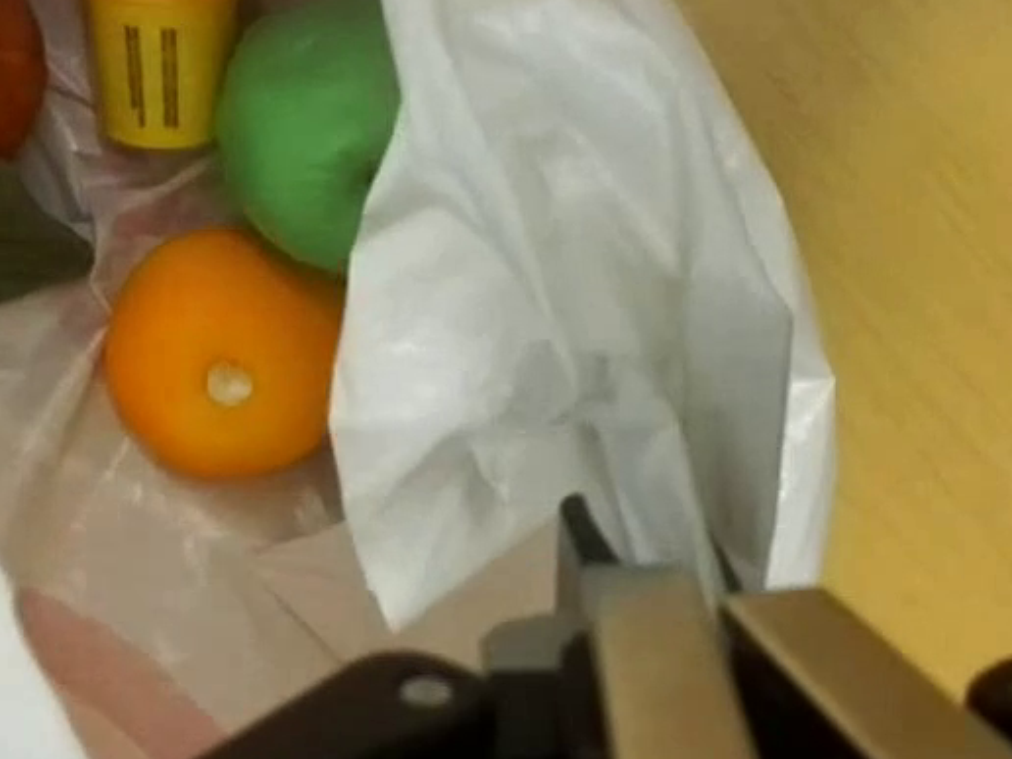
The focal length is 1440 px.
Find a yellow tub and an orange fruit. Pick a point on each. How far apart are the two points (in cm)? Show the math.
Yellow tub: at (161, 63), depth ≈ 38.1 cm
Orange fruit: at (224, 357), depth ≈ 40.4 cm
Difference in the image plane ≈ 7.9 cm
Depth difference = 40.4 - 38.1 = 2.3 cm
Total distance = √(difference in the image plane² + depth difference²) = √(7.9² + 2.3²) = 8.2 cm
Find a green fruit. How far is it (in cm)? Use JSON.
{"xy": [303, 126], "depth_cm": 36.6}
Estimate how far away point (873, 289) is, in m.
0.455
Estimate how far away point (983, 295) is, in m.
0.454
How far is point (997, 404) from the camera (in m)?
0.467
